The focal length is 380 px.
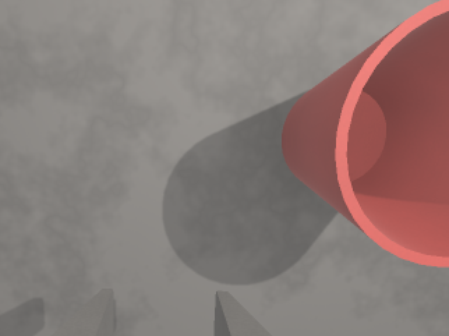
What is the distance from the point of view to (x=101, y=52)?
16.9 centimetres

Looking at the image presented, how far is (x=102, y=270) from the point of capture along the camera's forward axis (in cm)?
17.6

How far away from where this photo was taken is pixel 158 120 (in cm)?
17.5

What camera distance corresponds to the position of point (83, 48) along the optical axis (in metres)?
0.17

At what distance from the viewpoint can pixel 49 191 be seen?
169 millimetres

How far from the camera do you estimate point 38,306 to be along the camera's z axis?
17.2 centimetres

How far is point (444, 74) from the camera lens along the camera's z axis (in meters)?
0.15

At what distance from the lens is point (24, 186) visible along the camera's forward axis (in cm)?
16.6

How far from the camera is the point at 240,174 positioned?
184mm
